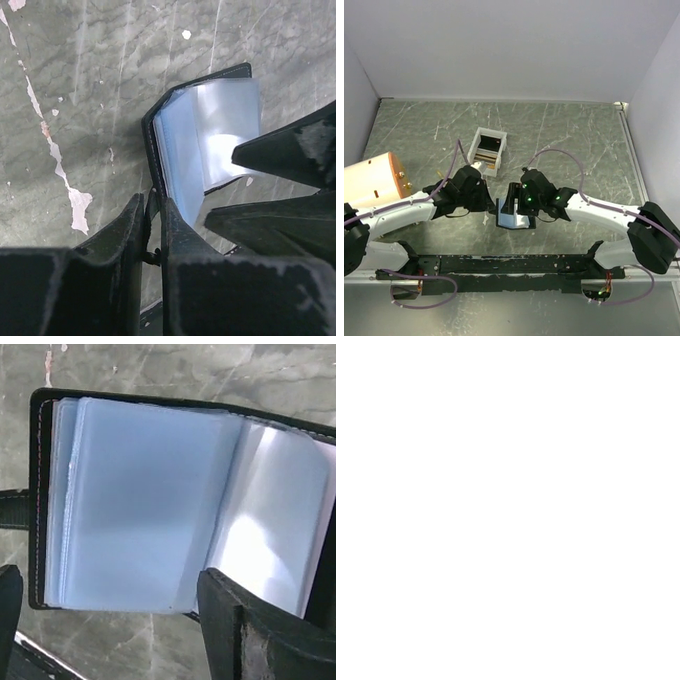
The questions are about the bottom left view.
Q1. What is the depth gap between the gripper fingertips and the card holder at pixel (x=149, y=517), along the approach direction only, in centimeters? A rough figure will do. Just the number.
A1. 3

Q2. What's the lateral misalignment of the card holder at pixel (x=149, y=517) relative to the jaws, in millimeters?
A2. right by 13

